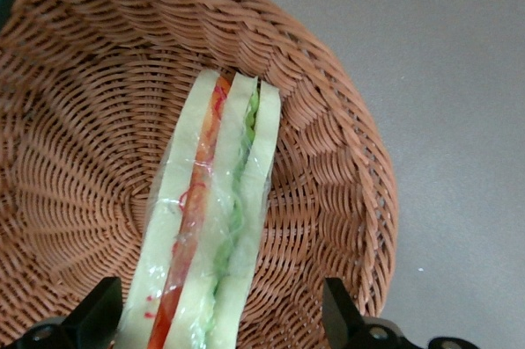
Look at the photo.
I'm trying to aim at the sandwich at pixel (204, 248) — tell me the sideways and up/down shift.
left: 0.007 m, up: 0.025 m
Can you tell how far the sandwich at pixel (204, 248) is from the camera?
approx. 0.139 m
